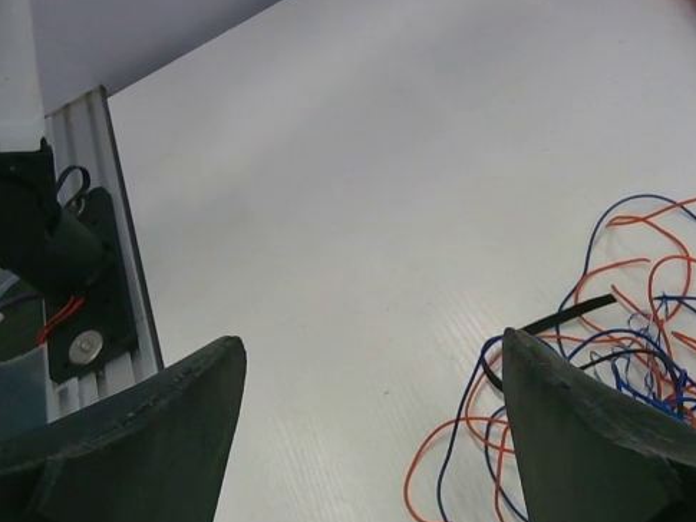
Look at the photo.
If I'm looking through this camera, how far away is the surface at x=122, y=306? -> ~45.3 centimetres
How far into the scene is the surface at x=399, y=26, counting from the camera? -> ~55.3 centimetres
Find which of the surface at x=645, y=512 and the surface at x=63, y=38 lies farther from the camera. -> the surface at x=63, y=38
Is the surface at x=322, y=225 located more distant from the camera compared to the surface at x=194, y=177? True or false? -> false
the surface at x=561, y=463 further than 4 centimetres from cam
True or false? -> true
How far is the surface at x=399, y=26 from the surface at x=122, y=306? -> ~36.1 centimetres
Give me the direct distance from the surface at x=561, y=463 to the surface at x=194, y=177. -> ~48.3 centimetres
